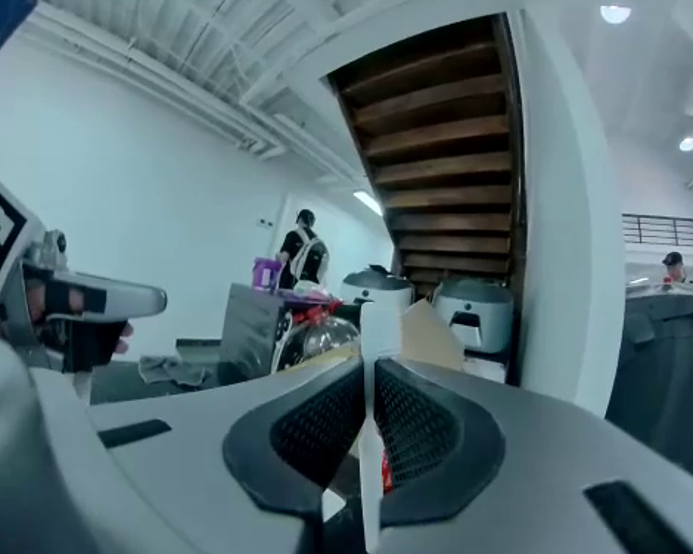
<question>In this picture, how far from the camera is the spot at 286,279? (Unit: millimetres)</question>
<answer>2289 mm</answer>
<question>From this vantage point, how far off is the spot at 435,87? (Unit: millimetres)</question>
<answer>1103 mm</answer>
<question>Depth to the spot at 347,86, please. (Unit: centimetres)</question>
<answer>133.8 cm</answer>
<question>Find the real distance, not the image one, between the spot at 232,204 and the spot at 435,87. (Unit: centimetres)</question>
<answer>224.0 cm</answer>
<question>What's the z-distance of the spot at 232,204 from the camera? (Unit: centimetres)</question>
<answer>225.1 cm</answer>
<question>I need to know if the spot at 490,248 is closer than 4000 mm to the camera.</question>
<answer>yes</answer>
